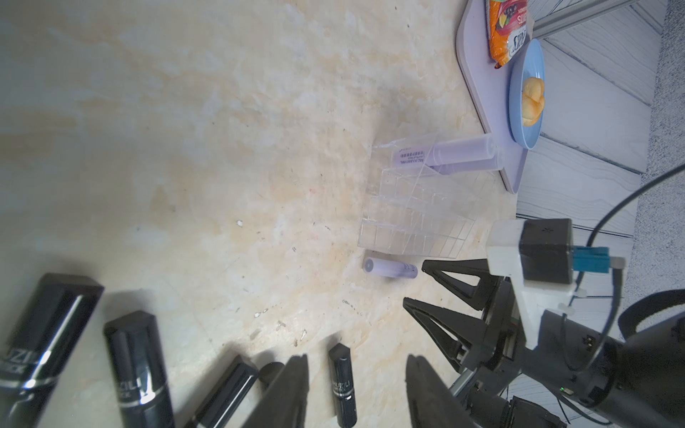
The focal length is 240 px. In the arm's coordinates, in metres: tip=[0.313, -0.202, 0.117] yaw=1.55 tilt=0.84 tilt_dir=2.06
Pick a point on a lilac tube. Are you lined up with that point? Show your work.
Lilac tube: pixel (376, 266)
Where the gripper would land if lowered straight down: (250, 292)
Error right in the picture ≈ 0.117 m
Error up in the picture ≈ -0.001 m
Picture right, in the arm's axes = (cos(yaw), sin(yaw)) = (cos(1.55), sin(1.55)) = (0.021, 1.000)
Picture up, in the arm's axes = (-sin(yaw), cos(yaw)) = (-1.000, 0.021)
Move = error right · picture right + error up · picture up = 0.117 · (0.021, 1.000) + (-0.001) · (-1.000, 0.021) = (0.003, 0.117) m
Goal = tip + move = (0.313, -0.202) + (0.003, 0.117) = (0.316, -0.085) m
Length of the move = √(0.003² + 0.117²) = 0.117 m
Lined up (within 0.02 m)? 0.117 ≥ 0.02, so no
